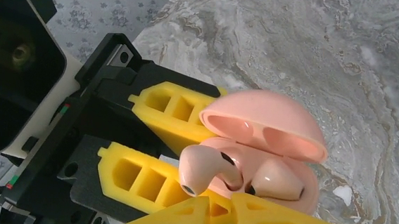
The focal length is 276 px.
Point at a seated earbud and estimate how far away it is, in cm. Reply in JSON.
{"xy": [276, 181], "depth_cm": 9.0}
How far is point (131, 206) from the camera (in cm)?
9.9
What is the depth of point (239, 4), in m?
0.510
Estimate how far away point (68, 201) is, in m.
0.119
